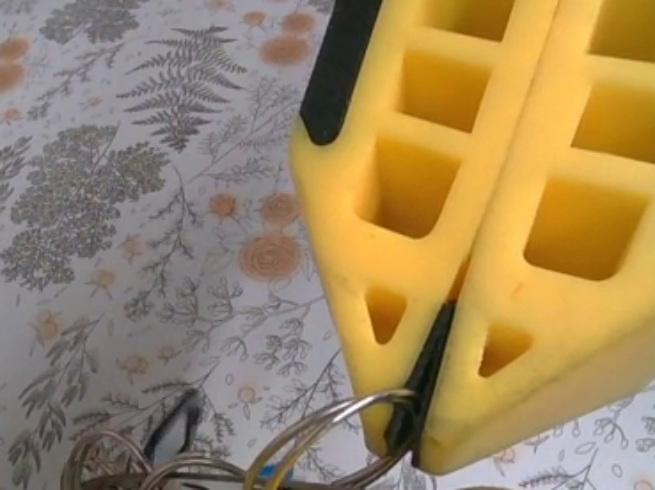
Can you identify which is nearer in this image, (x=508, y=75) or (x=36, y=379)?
(x=508, y=75)

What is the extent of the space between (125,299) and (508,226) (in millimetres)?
369

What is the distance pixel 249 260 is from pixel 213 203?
5.6cm

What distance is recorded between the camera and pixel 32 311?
409 mm

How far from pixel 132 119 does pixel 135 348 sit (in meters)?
0.208

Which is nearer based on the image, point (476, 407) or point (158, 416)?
point (476, 407)

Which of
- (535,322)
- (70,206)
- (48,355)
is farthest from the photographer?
(70,206)

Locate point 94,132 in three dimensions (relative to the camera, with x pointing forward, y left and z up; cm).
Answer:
(51.5, 17.7, 8.5)

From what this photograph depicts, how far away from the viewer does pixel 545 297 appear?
2.91 inches

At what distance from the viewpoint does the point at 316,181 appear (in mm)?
83

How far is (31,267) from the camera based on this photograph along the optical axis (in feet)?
1.416

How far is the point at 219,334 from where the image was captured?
1.306 feet

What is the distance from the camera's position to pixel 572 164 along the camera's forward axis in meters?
0.076

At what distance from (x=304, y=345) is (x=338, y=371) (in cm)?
2.6

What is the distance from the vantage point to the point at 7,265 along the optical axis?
43.3 centimetres

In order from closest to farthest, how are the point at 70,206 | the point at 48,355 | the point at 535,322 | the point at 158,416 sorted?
the point at 535,322, the point at 158,416, the point at 48,355, the point at 70,206

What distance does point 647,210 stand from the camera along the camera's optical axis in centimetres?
7.4

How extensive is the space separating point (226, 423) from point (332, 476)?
6.3 centimetres

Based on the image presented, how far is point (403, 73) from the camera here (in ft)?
0.281

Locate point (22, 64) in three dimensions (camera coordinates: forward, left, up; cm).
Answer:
(57.3, 26.0, 15.4)

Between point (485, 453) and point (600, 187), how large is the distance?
0.035m

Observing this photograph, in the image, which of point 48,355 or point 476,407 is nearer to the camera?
point 476,407

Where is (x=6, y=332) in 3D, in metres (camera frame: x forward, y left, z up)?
(0.399, 0.194, -0.053)
